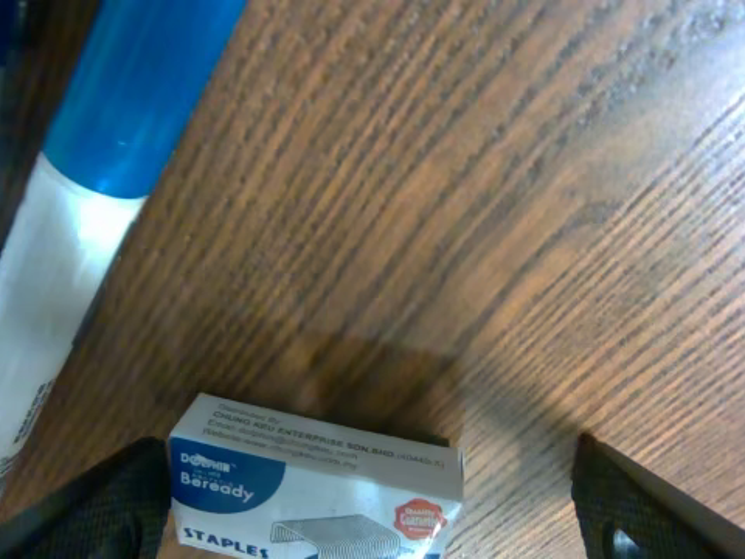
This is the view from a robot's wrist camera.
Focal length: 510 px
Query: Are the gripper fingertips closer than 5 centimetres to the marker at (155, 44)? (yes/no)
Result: no
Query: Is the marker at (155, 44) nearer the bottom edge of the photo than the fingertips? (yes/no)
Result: no
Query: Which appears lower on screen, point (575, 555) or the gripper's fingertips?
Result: point (575, 555)
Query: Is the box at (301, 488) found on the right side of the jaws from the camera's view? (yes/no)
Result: no
